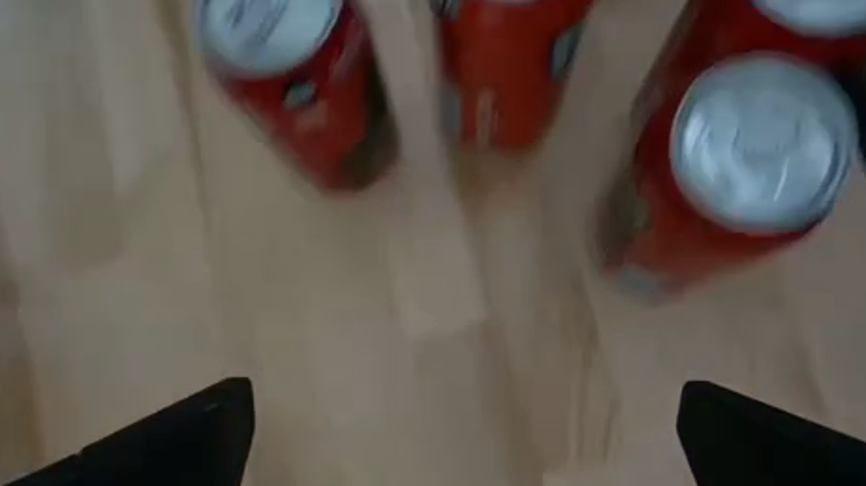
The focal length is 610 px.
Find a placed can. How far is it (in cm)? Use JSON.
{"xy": [282, 29], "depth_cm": 20.6}
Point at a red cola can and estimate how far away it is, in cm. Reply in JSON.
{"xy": [727, 186], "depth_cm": 18.4}
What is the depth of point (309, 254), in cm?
32.3
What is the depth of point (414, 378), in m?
0.31
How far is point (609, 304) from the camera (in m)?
0.30
